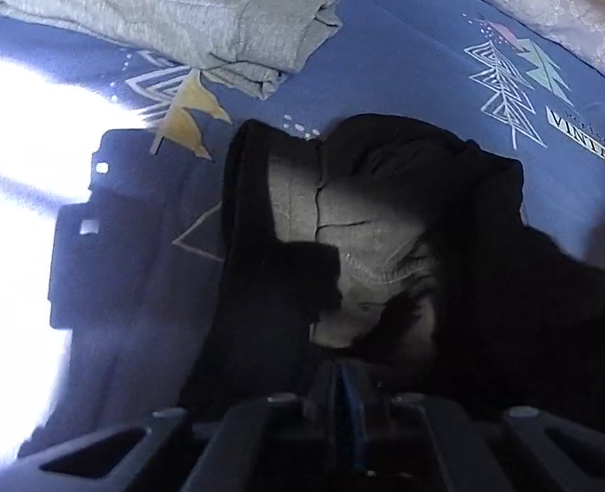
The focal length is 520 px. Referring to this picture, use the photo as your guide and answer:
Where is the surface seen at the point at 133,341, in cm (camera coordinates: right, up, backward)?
(-7.3, -4.0, -21.2)

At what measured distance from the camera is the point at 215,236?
26.2cm

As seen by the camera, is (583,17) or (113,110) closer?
(113,110)

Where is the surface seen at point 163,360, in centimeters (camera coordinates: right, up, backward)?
(-6.0, -4.9, -21.3)

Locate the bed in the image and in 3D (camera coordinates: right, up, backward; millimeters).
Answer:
[405,3], at (116, 284, -553)

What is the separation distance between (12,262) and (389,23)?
435 mm

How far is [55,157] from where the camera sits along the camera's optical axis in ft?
0.813

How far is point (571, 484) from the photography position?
6.3 centimetres

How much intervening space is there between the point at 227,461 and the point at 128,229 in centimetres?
18.6

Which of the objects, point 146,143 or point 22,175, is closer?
point 22,175

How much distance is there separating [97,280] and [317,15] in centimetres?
27.2

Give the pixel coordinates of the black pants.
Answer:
[474,276]

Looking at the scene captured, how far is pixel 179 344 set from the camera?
0.726ft

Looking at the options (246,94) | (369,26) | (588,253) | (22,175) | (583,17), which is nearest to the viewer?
(22,175)

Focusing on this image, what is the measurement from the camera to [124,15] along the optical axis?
0.306 meters

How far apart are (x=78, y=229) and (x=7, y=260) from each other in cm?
3.8

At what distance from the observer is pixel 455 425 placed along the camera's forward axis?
8.7cm

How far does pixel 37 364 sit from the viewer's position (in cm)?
18.8

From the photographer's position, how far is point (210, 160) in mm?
291
